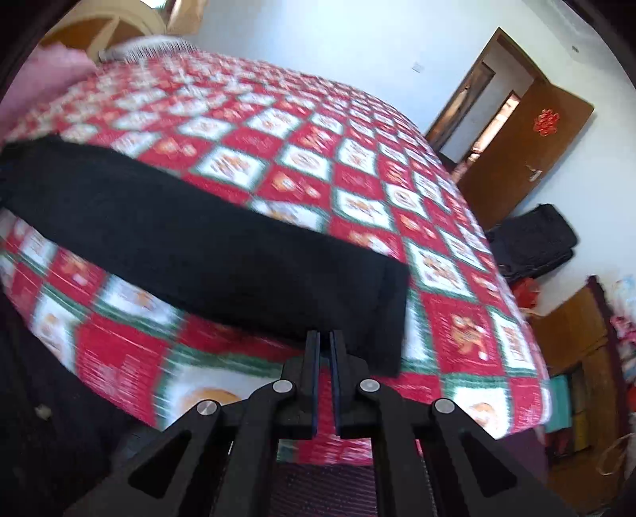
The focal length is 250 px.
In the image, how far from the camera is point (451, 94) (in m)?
1.65

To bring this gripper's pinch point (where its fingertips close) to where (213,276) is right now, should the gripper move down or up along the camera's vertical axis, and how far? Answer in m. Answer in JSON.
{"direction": "up", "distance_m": 0.034}

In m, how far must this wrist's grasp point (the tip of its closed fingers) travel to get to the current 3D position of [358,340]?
0.04

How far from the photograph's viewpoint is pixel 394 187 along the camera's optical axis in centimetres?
44.1

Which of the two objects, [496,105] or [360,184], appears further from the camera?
[496,105]

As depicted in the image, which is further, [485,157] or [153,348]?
[485,157]

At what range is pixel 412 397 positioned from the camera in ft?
0.45

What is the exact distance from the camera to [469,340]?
0.19 metres

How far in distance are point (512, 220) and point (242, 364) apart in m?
2.30

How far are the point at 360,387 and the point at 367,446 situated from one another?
0.08 m

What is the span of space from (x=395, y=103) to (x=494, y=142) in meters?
1.29

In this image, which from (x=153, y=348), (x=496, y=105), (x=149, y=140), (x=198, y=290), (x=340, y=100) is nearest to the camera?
(x=153, y=348)

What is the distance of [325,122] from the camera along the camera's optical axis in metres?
0.53

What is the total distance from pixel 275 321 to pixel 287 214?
14.2 centimetres

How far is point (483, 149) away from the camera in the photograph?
2.17 m

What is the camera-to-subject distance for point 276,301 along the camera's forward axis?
170 millimetres

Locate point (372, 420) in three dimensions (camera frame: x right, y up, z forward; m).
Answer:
(0.016, -0.046, 0.065)

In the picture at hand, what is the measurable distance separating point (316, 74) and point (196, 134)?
2173 millimetres

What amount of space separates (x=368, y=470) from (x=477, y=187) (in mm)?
2959

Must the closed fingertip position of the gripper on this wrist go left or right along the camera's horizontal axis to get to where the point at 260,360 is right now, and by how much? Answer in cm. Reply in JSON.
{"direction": "left", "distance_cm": 3.8}

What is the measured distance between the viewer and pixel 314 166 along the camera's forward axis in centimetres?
37.9

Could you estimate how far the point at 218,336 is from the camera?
0.15 meters

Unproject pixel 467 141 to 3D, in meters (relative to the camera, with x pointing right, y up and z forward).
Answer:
(2.563, 2.299, 3.227)

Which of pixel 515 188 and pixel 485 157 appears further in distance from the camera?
pixel 485 157

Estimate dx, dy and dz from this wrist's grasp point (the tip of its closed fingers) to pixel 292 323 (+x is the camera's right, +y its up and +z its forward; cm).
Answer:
(-2.0, 0.3, 3.3)

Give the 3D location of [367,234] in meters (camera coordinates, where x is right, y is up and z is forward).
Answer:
(0.057, 0.047, 0.285)

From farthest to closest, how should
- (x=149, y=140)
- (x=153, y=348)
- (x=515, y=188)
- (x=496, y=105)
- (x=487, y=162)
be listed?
(x=496, y=105) → (x=487, y=162) → (x=515, y=188) → (x=149, y=140) → (x=153, y=348)
